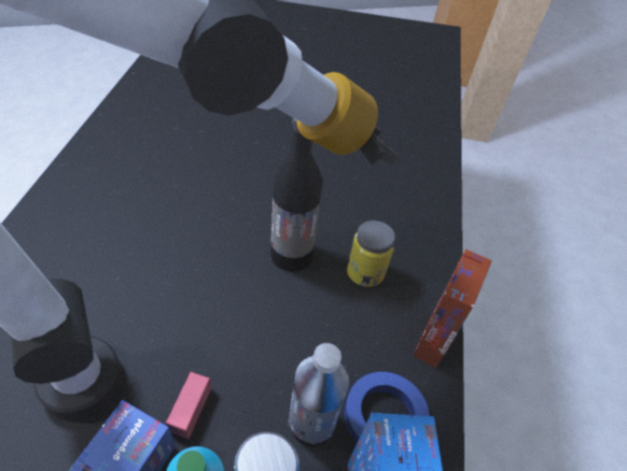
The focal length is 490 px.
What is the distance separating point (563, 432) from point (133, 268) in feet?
4.716

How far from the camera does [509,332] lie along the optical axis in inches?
71.75

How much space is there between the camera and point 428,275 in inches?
35.33

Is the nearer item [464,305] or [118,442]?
[118,442]

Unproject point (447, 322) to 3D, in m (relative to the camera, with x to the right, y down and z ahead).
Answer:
(0.183, 0.120, 0.694)

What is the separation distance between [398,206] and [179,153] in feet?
1.568

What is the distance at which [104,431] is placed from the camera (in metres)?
0.595

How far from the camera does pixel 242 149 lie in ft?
3.542

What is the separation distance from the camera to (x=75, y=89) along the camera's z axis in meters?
2.561

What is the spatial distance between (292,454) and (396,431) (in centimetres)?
12.6

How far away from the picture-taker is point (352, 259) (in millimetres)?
841

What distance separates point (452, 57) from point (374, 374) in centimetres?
101.5

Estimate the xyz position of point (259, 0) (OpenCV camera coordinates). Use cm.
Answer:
(-17.0, -74.4, 155.7)

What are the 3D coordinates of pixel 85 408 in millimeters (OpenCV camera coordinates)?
(-310, 236, 652)

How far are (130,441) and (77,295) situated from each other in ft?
0.631

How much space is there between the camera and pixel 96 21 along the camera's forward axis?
338 mm

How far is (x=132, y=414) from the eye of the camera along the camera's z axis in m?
0.612

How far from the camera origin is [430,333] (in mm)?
728

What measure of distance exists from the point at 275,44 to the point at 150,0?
10.1 cm
